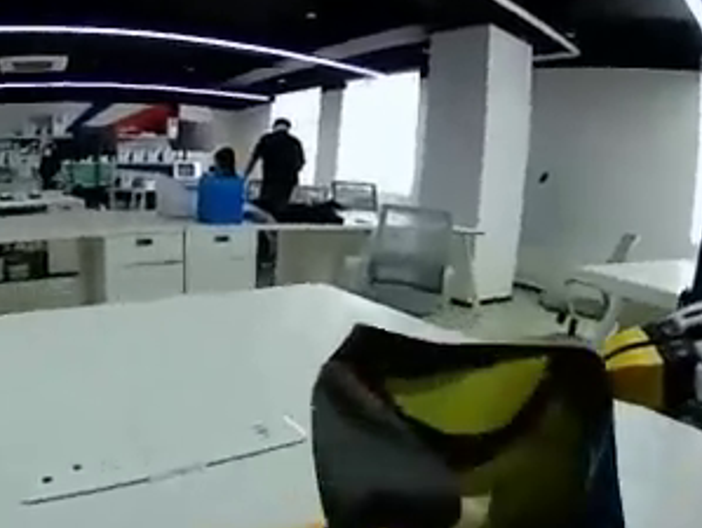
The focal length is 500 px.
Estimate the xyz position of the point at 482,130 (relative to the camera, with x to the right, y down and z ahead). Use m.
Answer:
(1.173, -1.214, 4.240)

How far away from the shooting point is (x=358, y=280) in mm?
2860

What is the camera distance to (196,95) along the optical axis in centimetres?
612.7

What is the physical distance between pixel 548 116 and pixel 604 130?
2.278 ft

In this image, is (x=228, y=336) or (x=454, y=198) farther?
(x=454, y=198)

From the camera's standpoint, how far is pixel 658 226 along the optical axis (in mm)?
4121

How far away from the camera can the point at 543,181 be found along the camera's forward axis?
5.073 meters

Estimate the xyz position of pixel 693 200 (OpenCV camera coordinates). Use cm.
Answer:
(321.1, -68.9, 383.4)

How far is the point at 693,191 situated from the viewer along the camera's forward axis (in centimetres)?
383.2

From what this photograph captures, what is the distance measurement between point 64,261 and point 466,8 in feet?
14.140

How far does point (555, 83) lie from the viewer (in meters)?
4.916

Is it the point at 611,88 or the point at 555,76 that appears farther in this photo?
the point at 555,76

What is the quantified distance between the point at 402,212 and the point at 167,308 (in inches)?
90.37

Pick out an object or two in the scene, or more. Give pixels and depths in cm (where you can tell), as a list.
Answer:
- white pillar (477, 156): 429.4 cm
- garment (466, 472)
- thin white strip (165, 461): 42.1 cm

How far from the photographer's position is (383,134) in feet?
19.178

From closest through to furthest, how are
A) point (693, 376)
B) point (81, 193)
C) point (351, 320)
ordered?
point (693, 376) < point (351, 320) < point (81, 193)

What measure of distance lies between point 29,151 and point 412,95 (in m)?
4.949

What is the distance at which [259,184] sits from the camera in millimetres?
4944
